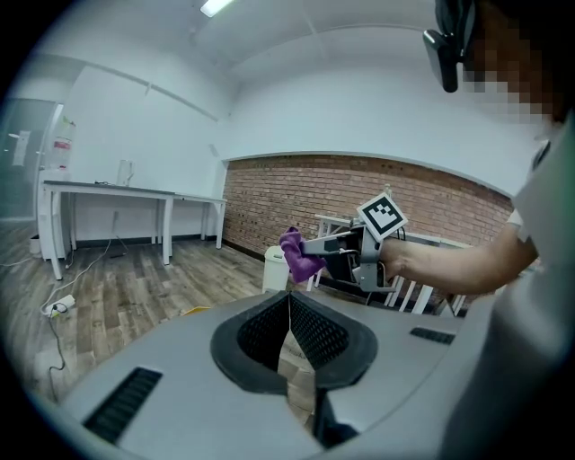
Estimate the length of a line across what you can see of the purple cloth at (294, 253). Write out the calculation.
True span ≈ 8.9 cm
Opposite edges: (280, 236), (312, 274)
Span in pixels = √((312 - 280)² + (274 - 236)²) = 50 px
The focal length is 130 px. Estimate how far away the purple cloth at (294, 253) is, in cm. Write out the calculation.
Distance = focal length × true span / span in pixels = 130 × 8.9 / 50 = 23.1 cm
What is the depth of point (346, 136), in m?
1.205
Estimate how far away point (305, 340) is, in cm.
8.2
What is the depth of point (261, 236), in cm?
182.1
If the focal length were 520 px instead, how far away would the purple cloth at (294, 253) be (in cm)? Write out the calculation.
Distance = focal length × true span / span in pixels = 520 × 8.9 / 50 = 92.6 cm
